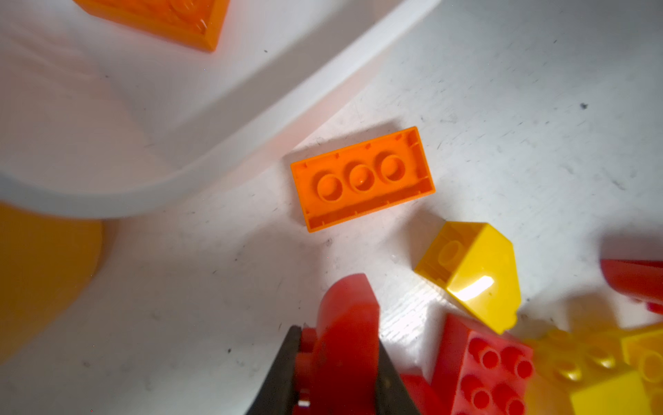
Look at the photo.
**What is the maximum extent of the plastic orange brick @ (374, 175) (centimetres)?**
6.5 centimetres

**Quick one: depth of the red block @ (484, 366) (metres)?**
0.103 metres

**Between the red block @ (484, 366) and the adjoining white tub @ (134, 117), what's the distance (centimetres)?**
19.8 centimetres

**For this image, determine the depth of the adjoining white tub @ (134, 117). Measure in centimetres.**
11.6 centimetres

